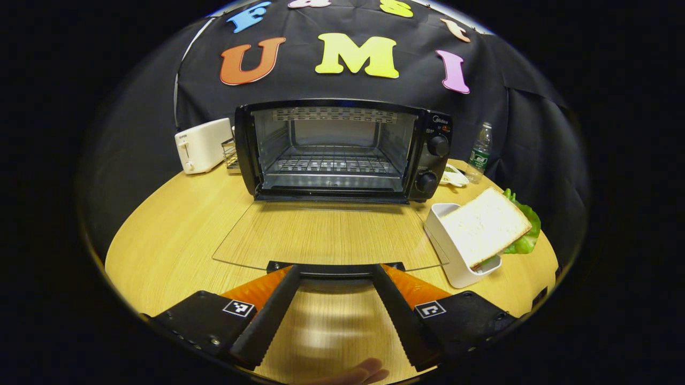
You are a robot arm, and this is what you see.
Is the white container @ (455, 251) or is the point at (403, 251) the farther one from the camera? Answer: point at (403, 251)
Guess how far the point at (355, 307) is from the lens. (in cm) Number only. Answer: 14.1
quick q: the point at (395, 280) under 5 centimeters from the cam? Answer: no
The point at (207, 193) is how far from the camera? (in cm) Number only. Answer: 30.2
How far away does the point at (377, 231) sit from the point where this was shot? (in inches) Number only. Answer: 9.6
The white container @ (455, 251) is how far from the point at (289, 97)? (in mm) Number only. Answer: 700
